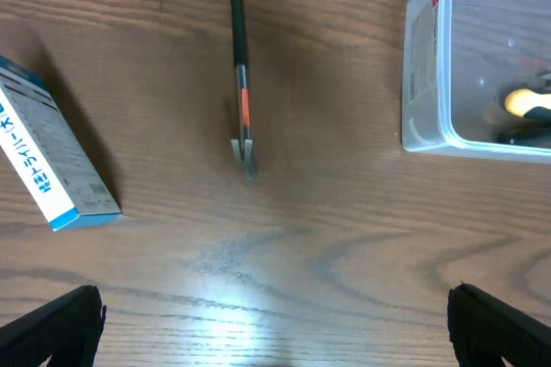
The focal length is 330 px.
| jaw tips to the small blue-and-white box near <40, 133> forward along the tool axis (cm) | 17 |
